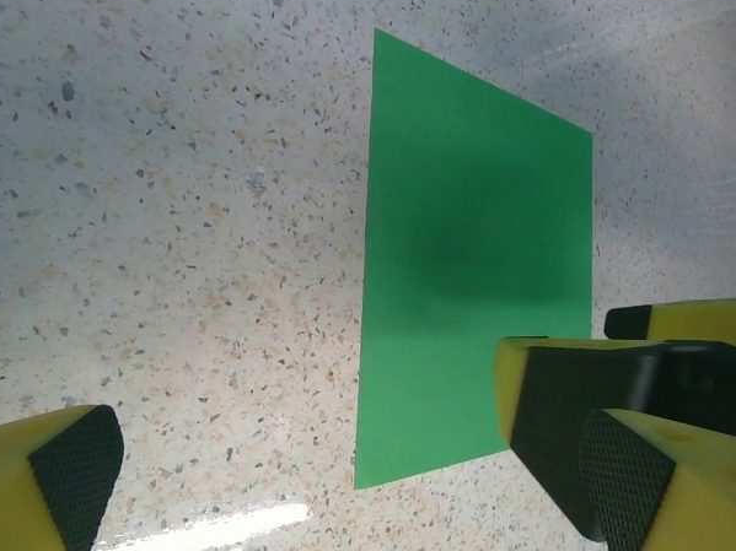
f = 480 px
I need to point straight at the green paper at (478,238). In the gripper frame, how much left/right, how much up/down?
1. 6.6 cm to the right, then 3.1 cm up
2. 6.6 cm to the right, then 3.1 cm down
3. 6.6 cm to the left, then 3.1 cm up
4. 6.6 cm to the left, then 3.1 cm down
2
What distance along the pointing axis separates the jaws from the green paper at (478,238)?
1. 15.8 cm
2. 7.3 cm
1
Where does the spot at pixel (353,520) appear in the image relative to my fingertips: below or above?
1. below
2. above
1
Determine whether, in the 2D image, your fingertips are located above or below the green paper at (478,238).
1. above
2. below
2
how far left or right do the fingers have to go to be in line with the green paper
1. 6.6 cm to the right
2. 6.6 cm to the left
1
